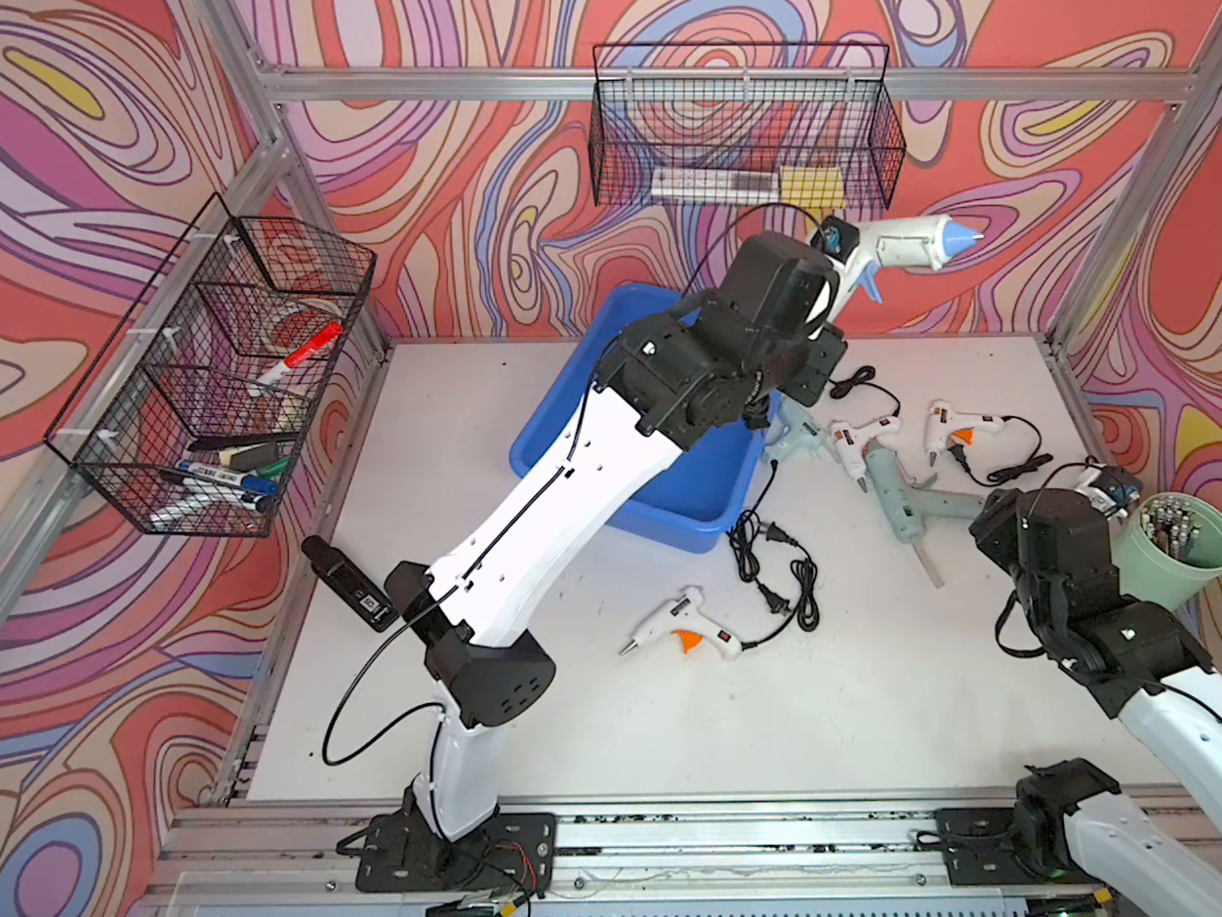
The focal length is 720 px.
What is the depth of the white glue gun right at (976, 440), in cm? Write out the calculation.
Physical size ≈ 16.1 cm
Opposite edges: (924, 427), (1028, 453)
Size in pixels = √((1028 - 924)² + (453 - 427)²) = 107 px
Distance from the camera = focal length × physical size / size in pixels = 720 × 16.1 / 107 = 108.3 cm
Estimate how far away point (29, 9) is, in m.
0.61
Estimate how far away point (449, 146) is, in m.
1.00
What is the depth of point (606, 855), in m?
0.76
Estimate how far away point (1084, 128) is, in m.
0.99
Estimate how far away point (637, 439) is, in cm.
45.2
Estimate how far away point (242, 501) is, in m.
0.67
